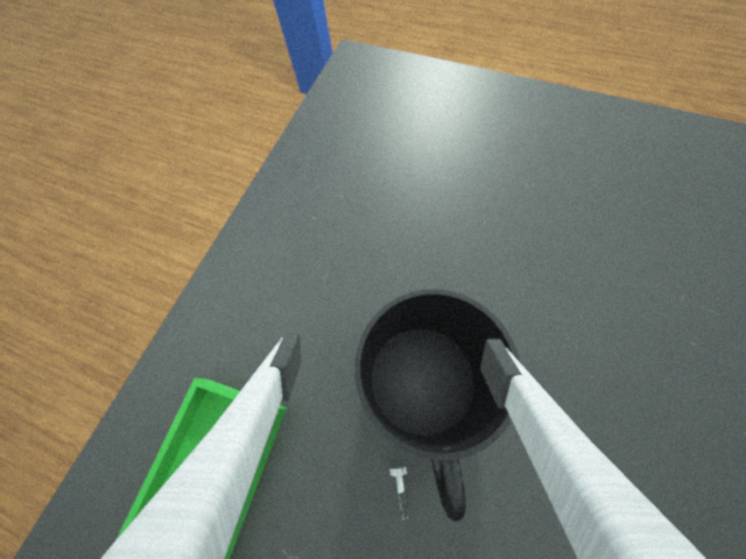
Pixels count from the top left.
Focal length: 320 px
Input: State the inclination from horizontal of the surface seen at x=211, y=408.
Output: 0°
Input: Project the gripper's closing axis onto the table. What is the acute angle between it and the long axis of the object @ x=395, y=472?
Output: 81°
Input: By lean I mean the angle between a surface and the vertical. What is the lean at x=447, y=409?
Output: 90°
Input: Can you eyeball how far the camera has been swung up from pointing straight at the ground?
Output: 21°
